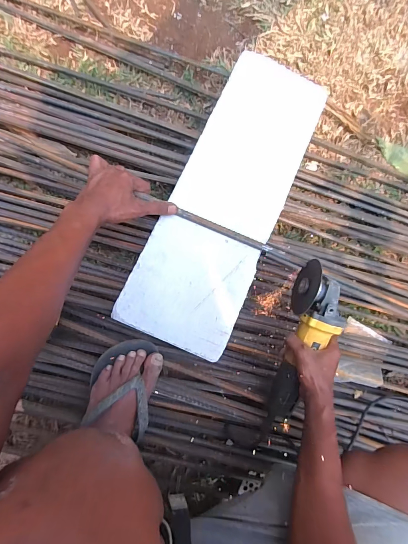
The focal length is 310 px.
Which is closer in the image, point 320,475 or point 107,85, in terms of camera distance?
point 320,475

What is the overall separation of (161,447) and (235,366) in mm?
236

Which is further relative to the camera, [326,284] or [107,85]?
[107,85]

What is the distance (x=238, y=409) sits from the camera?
2.047 feet

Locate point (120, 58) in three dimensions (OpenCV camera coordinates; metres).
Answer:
(-0.205, -0.523, 0.759)

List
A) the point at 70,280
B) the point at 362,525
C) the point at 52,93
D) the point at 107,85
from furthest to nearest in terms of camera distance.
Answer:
the point at 107,85 > the point at 52,93 > the point at 362,525 > the point at 70,280

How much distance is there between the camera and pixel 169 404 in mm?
615

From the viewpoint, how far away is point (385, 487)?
463mm

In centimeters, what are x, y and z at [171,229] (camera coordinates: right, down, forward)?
(-5.8, -7.6, 54.9)

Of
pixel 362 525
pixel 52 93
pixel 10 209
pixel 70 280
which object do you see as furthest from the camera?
pixel 52 93

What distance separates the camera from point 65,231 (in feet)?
1.27

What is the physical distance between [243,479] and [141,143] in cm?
80.0

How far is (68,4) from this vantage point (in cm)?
75.2

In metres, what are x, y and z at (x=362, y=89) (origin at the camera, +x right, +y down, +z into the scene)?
(0.427, -0.491, 0.832)

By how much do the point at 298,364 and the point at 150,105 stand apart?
2.242ft

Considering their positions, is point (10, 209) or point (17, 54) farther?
point (17, 54)

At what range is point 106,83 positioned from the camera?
0.75 meters

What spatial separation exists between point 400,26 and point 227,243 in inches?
34.35

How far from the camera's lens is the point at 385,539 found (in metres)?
0.42

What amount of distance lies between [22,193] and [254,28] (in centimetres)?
73.1

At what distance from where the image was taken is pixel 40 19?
0.72 meters

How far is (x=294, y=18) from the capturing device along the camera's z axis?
0.83 meters

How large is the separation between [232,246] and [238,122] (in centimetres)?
26.2
